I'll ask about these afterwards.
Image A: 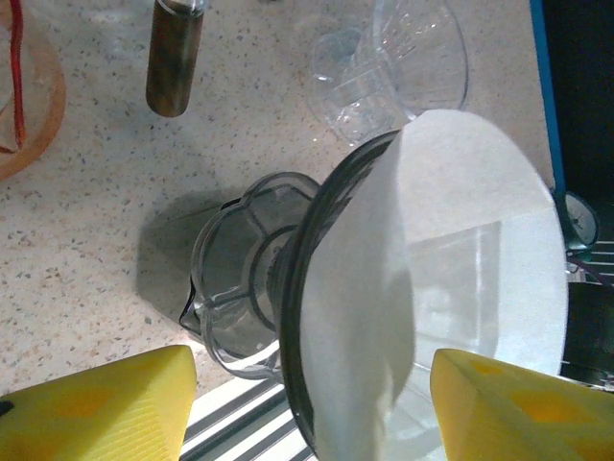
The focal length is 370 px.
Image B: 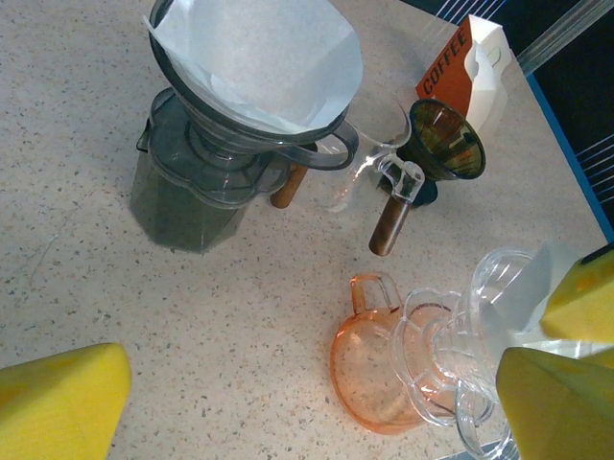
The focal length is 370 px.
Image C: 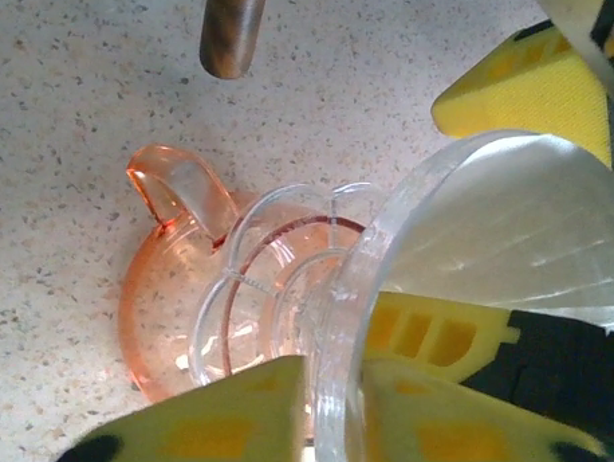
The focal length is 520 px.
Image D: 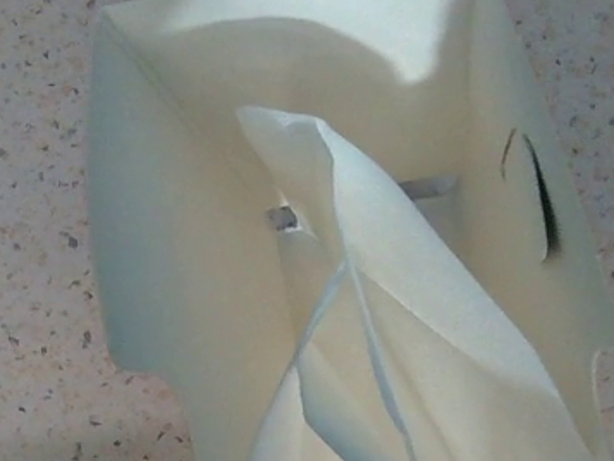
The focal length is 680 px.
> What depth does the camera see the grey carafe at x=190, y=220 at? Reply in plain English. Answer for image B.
It's 26cm away.
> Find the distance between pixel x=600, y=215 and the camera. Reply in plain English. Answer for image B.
I'd say 69cm.
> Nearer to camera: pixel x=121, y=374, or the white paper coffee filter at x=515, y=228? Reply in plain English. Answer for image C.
The white paper coffee filter at x=515, y=228 is closer.
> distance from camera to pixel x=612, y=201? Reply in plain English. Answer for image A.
It's 58cm away.
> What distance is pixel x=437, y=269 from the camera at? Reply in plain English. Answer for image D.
Roughly 11cm.
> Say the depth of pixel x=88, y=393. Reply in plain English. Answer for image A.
Looks like 7cm.
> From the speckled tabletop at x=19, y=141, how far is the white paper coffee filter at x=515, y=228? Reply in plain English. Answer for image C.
I get 19cm.
